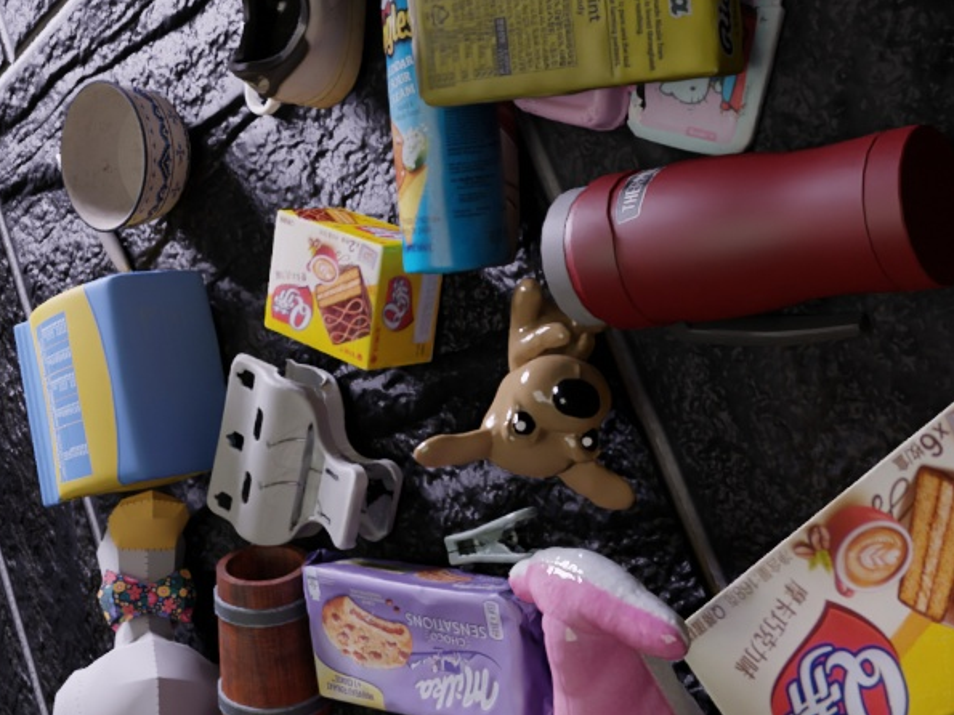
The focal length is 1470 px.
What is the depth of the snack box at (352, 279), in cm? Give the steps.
Edges: (266, 289), (441, 289)
Physical size ≈ 11.4 cm
Apparent size = 441 - 266 = 175 px
Depth = focal length · physical size / apparent size = 1470 · 11.4 / 175 = 95.8 cm
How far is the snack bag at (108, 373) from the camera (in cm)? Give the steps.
Edges: (105, 276), (142, 489)
Physical size ≈ 16.9 cm
Apparent size = √((142 - 105)² + (489 - 276)²) = 216 px
Depth = focal length · physical size / apparent size = 1470 · 16.9 / 216 = 115.0 cm
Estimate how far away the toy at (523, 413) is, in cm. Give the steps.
Edges: (523, 278), (523, 477)
Physical size ≈ 11.4 cm
Apparent size = 477 - 278 = 199 px
Depth = focal length · physical size / apparent size = 1470 · 11.4 / 199 = 84.2 cm
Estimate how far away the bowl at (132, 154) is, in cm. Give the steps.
Edges: (113, 81), (113, 232)
Physical size ≈ 11.6 cm
Apparent size = 232 - 81 = 151 px
Depth = focal length · physical size / apparent size = 1470 · 11.6 / 151 = 112.9 cm
